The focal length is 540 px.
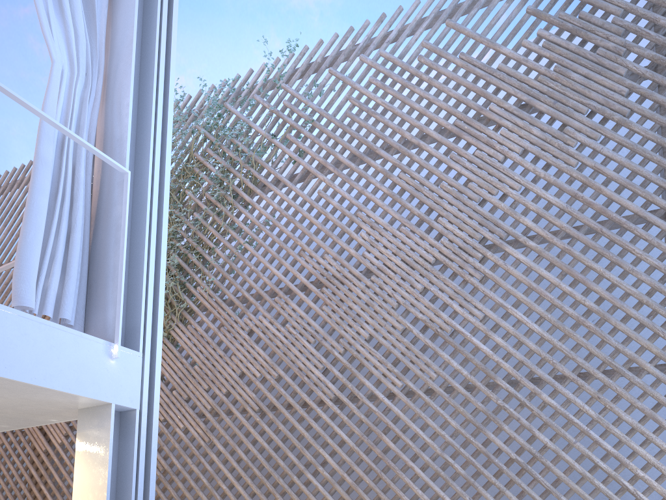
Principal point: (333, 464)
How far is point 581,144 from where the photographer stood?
280cm

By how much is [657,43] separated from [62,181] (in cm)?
295

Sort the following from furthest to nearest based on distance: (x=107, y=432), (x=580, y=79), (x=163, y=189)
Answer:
(x=580, y=79), (x=163, y=189), (x=107, y=432)

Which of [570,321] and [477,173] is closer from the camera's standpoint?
[477,173]

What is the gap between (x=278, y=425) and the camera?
3.31 metres

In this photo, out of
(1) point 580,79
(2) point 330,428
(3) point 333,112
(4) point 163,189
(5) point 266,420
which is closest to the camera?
(4) point 163,189

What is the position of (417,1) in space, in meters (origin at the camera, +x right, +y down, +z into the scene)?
(0.53, -2.87, 3.31)

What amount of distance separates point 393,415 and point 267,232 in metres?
1.66

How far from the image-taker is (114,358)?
4.72 ft

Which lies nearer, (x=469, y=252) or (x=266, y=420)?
(x=469, y=252)

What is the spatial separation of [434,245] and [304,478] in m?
2.32

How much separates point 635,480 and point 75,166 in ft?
8.37

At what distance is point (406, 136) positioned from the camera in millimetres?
3171

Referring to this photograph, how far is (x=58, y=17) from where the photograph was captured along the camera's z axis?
59.5 inches

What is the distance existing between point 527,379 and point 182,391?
2.23 m

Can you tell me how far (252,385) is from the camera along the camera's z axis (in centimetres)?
515

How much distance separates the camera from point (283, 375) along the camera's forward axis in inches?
131

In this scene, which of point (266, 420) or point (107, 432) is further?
point (266, 420)

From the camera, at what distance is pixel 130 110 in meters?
1.54

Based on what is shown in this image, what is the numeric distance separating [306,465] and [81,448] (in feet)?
6.10

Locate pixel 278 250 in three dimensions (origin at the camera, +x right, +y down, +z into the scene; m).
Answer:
(-0.36, -1.42, 3.54)

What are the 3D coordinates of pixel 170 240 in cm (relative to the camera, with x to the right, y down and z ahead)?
(-118, -163, 388)

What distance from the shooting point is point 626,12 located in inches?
109
